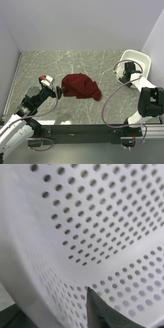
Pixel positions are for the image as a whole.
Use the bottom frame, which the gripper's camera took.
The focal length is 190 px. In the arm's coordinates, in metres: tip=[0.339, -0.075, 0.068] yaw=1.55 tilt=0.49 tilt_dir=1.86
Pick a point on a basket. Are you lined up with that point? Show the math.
Basket: pixel (105, 225)
Where the gripper would land: (48, 268)
Gap right in the image ≈ 0.067 m
Gap up in the image ≈ 0.018 m
Image right, in the arm's axes = (cos(yaw), sin(yaw)) = (cos(1.55), sin(1.55)) = (0.021, 1.000)
Image up, in the arm's axes = (-sin(yaw), cos(yaw)) = (-1.000, 0.021)
Move = gap right × image right + gap up × image up = 0.067 × (0.021, 1.000) + 0.018 × (-1.000, 0.021) = (-0.017, 0.067) m
New position = tip + move = (0.339, -0.075) + (-0.017, 0.067) = (0.322, -0.008) m
Length of the move = √((-0.017)² + 0.067²) = 0.069 m
Lined up (within 0.02 m)? 0.069 ≥ 0.02, so no
